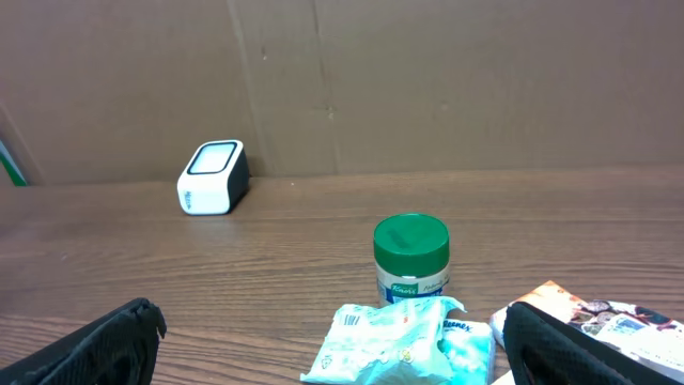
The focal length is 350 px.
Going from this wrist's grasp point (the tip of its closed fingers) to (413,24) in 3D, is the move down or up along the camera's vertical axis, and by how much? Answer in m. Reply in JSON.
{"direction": "up", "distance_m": 0.285}

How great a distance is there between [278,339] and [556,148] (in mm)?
510

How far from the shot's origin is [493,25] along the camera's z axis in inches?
19.50

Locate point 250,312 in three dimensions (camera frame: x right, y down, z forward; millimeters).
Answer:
(-91, 125, 356)

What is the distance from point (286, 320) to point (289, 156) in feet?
1.240

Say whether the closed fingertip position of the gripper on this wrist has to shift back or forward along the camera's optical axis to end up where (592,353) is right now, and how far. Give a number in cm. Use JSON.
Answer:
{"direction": "back", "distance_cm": 3.0}

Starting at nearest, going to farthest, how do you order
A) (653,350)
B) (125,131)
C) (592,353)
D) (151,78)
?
(592,353), (653,350), (151,78), (125,131)

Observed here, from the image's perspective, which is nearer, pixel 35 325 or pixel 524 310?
pixel 524 310

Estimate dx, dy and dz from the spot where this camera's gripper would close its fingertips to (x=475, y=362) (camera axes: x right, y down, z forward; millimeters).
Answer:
(97, 87, 151)

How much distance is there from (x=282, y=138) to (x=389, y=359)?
48.3cm

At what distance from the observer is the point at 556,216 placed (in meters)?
0.441

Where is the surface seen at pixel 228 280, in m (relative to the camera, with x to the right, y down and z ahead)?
(-0.131, 0.106, 0.408)

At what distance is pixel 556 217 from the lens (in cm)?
43.8

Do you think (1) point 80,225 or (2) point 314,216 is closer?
(2) point 314,216

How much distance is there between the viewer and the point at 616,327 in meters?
0.241

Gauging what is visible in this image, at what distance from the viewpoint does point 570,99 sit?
0.516 metres

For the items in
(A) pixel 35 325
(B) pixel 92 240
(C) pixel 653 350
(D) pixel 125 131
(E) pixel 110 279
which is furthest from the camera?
(D) pixel 125 131

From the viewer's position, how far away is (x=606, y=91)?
1.646ft

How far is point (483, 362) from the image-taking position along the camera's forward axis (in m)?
0.245

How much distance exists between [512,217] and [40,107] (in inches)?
37.37

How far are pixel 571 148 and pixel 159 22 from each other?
2.367 feet

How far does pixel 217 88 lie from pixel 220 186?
205 mm

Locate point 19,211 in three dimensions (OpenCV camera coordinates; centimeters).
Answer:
(-64.4, 4.1, 69.3)

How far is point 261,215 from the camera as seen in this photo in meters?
0.545

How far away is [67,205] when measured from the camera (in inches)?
26.92

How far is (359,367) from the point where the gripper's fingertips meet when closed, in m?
0.184

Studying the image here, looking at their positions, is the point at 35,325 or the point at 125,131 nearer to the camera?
the point at 35,325
